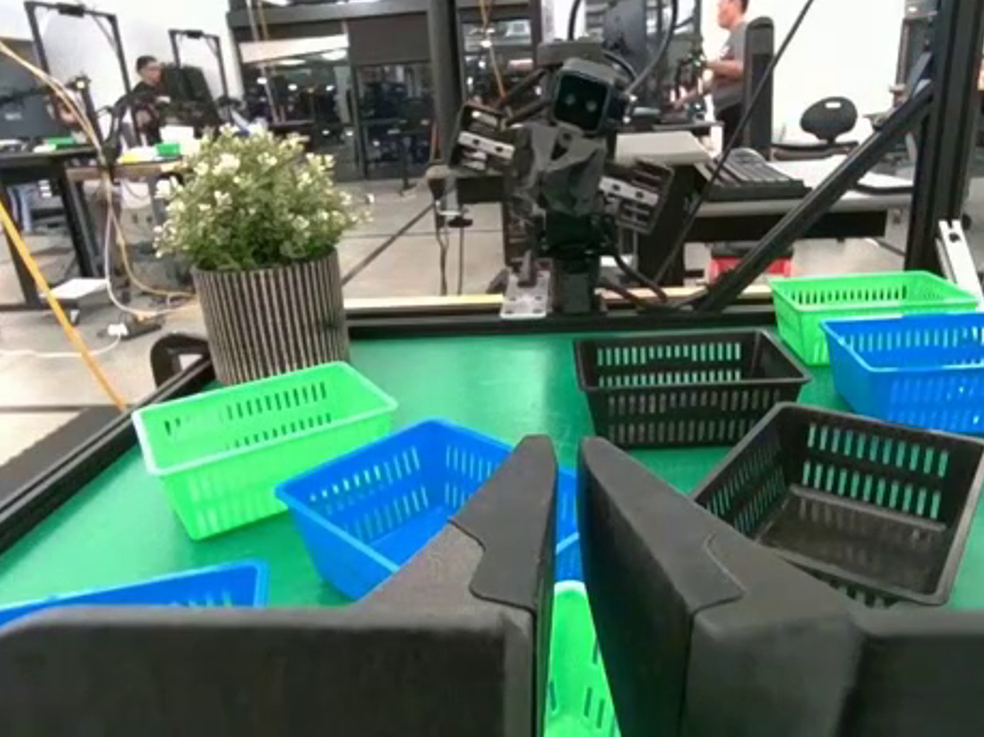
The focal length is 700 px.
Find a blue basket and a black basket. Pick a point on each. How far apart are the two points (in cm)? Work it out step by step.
Blue basket: pixel (970, 372), depth: about 45.4 cm
Black basket: pixel (682, 389), depth: about 45.8 cm
Difference across the image: about 19.0 cm
Depth difference = 45.8 - 45.4 = 0.4 cm
Distance = sqrt(difference across the image^2 + depth difference^2) = sqrt(19.0^2 + 0.4^2) = 19.0 cm
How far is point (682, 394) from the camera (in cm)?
47.0
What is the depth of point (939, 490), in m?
0.38
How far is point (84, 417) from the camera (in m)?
2.58
